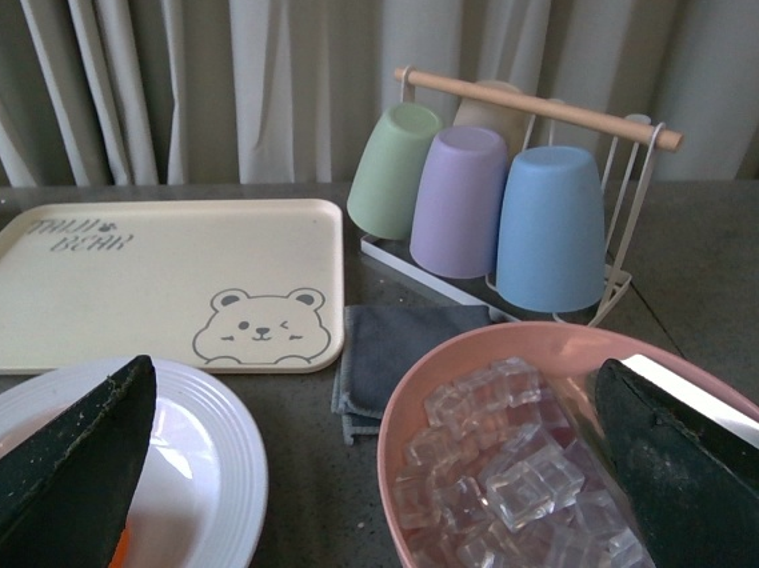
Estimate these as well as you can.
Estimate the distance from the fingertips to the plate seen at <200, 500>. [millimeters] My estimate: 262mm.
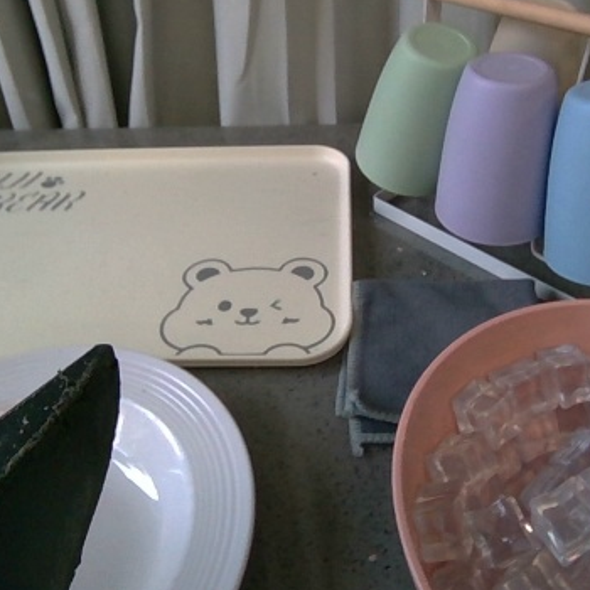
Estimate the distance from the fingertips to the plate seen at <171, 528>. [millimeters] My estimate: 260mm.
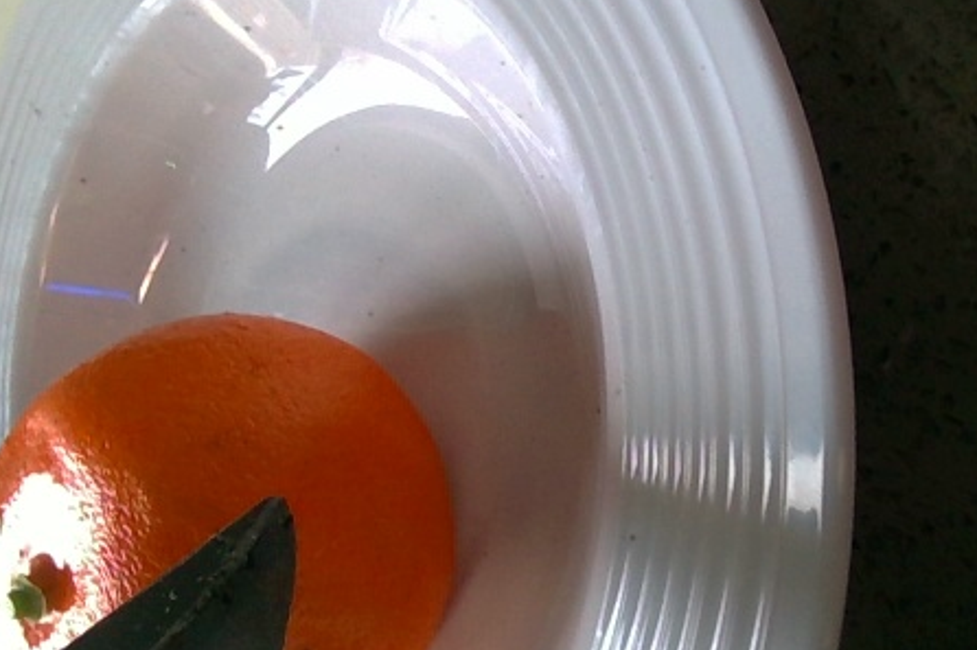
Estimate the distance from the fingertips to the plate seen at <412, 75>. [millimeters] My estimate: 86mm.
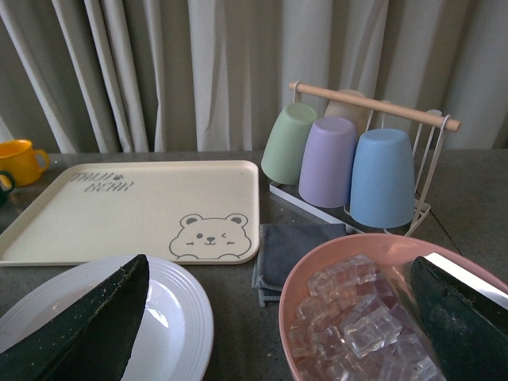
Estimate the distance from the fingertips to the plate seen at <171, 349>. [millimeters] My estimate: 260mm.
